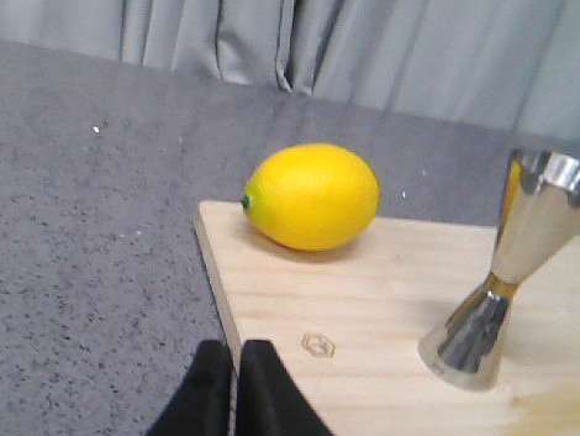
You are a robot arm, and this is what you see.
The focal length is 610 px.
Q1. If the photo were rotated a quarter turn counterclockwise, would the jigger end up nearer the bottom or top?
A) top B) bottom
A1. A) top

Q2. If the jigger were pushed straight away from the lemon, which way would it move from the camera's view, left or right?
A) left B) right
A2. B) right

